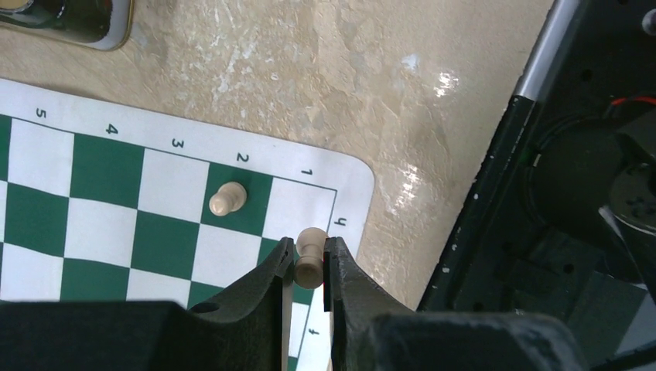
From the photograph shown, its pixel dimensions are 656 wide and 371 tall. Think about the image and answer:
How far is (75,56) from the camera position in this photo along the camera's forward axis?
17.8 centimetres

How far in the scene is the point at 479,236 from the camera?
192mm

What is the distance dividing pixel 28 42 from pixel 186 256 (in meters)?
0.142

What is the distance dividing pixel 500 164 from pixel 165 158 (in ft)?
0.626

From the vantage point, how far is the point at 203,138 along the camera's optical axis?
0.186 m

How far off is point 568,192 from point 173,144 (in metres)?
0.202

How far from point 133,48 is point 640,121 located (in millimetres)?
233

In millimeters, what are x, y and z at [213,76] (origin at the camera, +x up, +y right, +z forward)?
(61, -65, 181)

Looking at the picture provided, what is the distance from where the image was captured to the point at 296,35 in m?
0.179

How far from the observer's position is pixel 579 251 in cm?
19.1

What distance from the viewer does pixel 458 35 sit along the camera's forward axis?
0.181 m

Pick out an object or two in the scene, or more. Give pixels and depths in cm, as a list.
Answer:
- pale pawn (227, 199): 17.0 cm
- black base rail (480, 209): 19.3 cm
- board (100, 224): 19.3 cm

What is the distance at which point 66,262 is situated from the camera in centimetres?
19.6

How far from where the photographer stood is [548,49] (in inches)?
7.03

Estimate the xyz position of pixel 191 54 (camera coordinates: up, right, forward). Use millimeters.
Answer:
(73, -77, 179)
